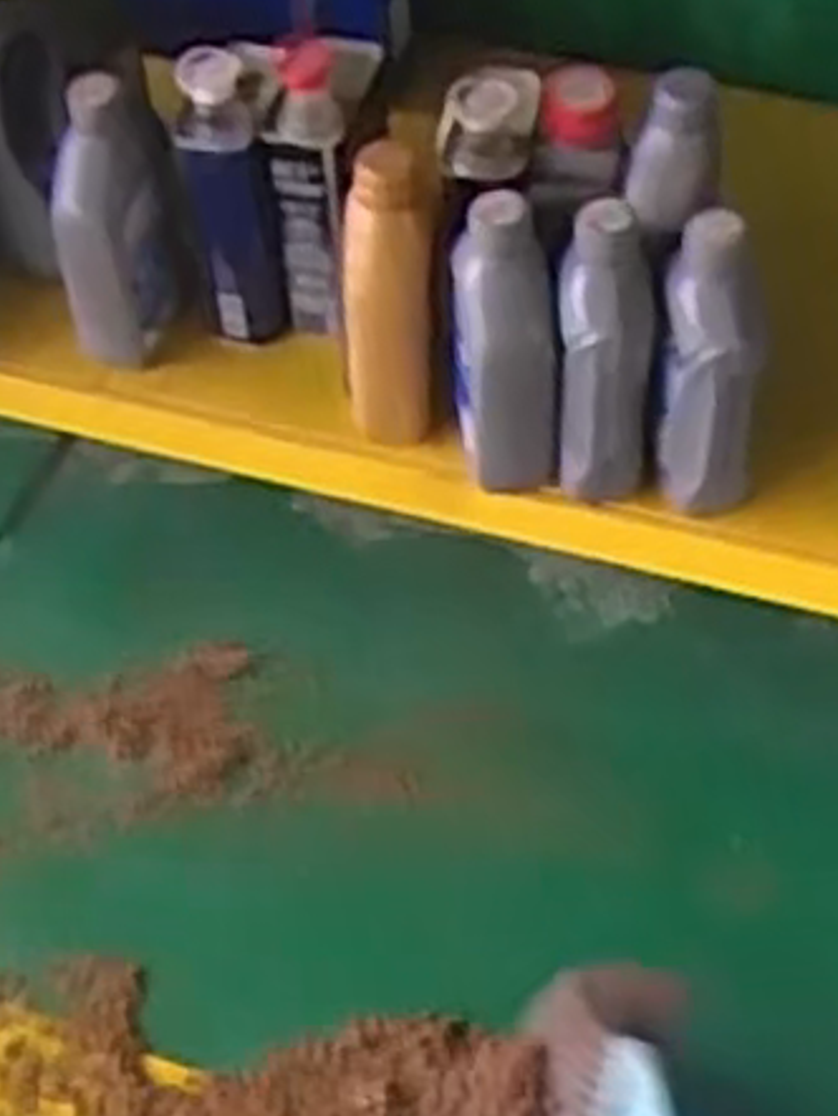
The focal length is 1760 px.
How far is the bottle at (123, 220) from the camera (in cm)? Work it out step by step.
Endpoints: (81, 76), (139, 368)
Real size ≈ 22.0 cm
Size in pixels = √((139 - 81)² + (368 - 76)²) = 298 px
Distance from the camera = focal length · real size / size in pixels = 1760 · 22.0 / 298 = 129.9 cm
